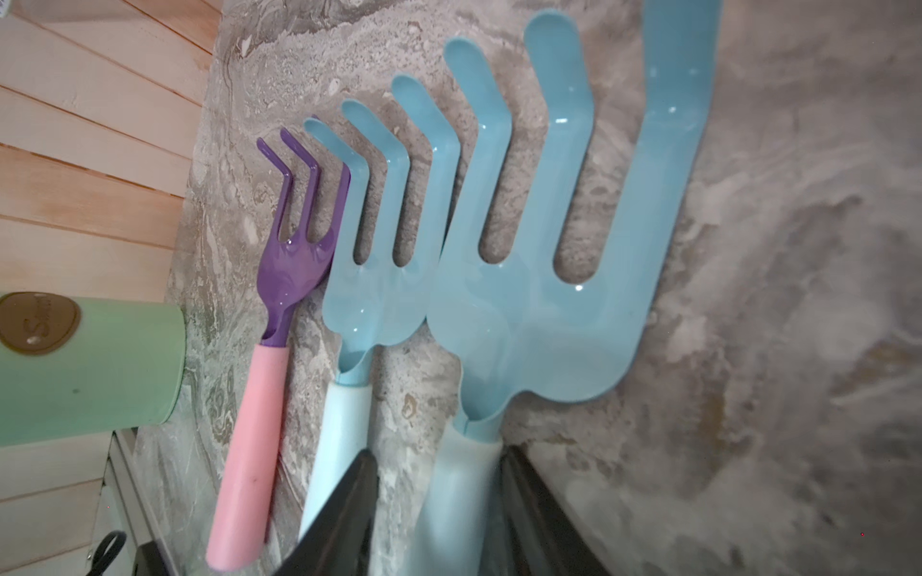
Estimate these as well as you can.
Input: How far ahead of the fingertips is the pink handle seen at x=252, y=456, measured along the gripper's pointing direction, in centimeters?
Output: Approx. 4.6cm.
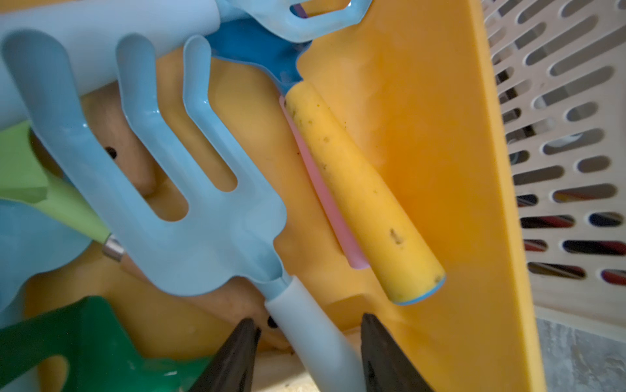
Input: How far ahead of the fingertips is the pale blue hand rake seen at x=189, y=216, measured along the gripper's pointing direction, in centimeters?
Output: Approx. 1.7cm.
